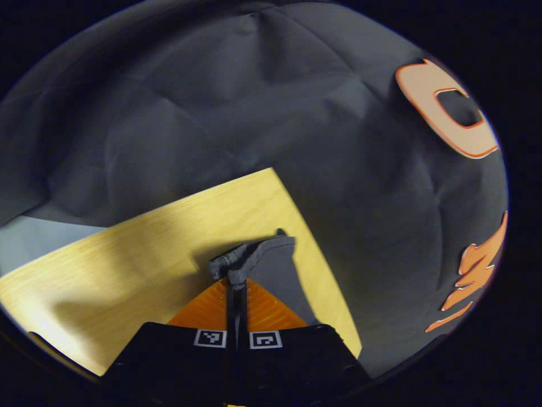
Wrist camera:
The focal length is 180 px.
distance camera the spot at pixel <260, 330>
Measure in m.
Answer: I'd estimate 0.067 m.
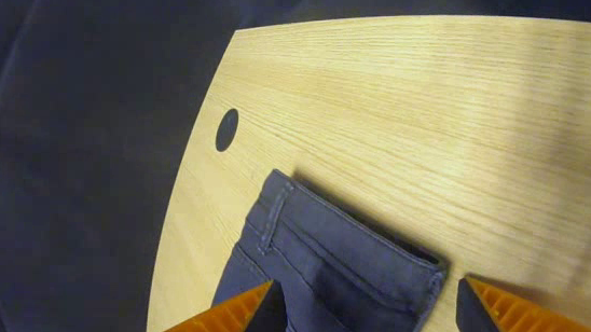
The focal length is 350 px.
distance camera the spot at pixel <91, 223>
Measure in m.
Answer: I'd estimate 0.406 m.
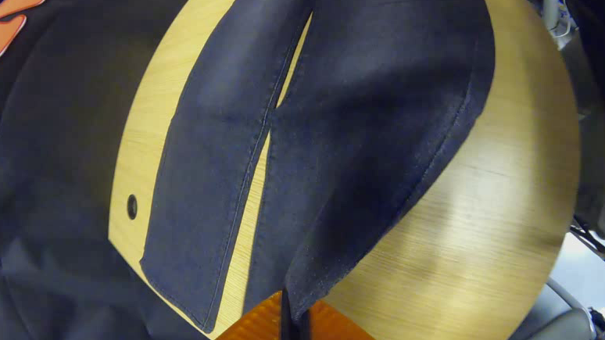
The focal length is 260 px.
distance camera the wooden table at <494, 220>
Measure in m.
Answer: I'd estimate 0.160 m.
